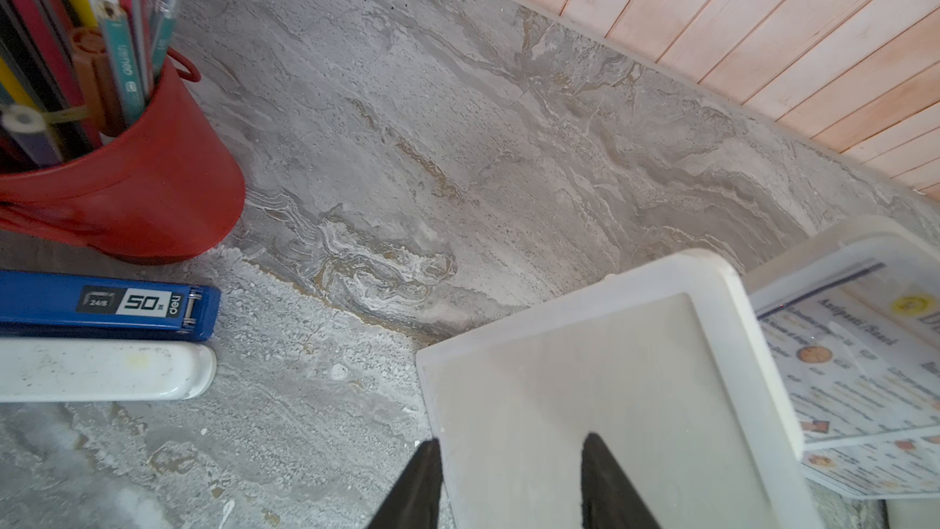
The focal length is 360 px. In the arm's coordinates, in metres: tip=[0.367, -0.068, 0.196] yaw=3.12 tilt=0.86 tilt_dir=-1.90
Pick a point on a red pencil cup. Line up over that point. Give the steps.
Red pencil cup: pixel (146, 200)
Spot straight below the gripper: (429, 410)
Offset right in the picture ≈ -0.147 m
Offset up in the picture ≈ 0.095 m
Picture right, in the arm's axes = (cos(yaw), sin(yaw)) = (cos(3.12), sin(3.12)) = (-1.000, 0.022)
Picture up, in the arm's axes = (-sin(yaw), cos(yaw)) = (-0.022, -1.000)
Move = offset right × picture right + offset up × picture up = -0.147 × (-1.000, 0.022) + 0.095 × (-0.022, -1.000) = (0.145, -0.098) m
Target = tip + move = (0.367, -0.068) + (0.145, -0.098) = (0.512, -0.166) m
Distance to move = √(0.145² + (-0.098)²) = 0.175 m
Lined up before moving (within 0.02 m)? 0.175 ≥ 0.02, so no
